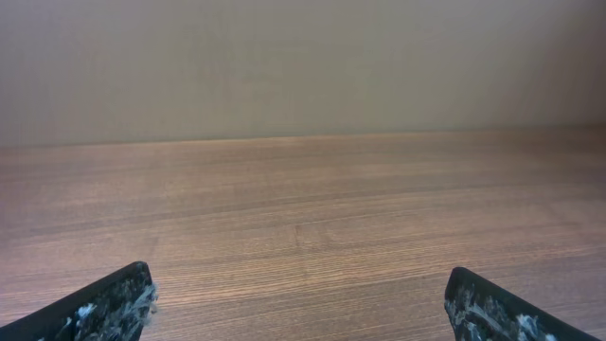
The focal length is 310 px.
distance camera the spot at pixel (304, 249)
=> Approximately 13.9 inches.
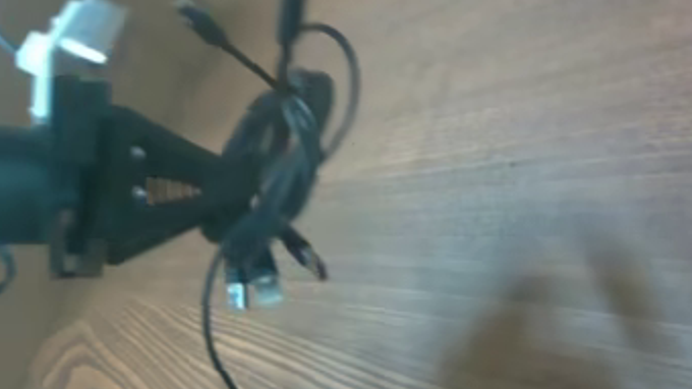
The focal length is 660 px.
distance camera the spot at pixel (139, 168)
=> Approximately 11.8 inches.
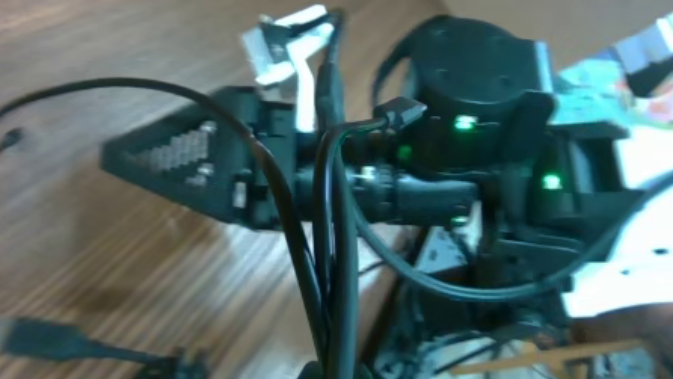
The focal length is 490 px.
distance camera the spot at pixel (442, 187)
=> Approximately 10.9 inches.
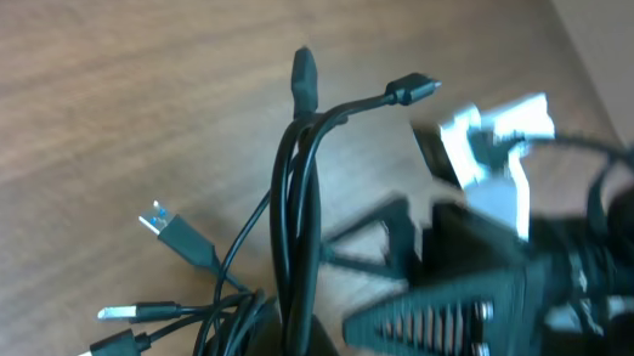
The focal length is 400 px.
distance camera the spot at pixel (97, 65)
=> Approximately 11.0 inches.
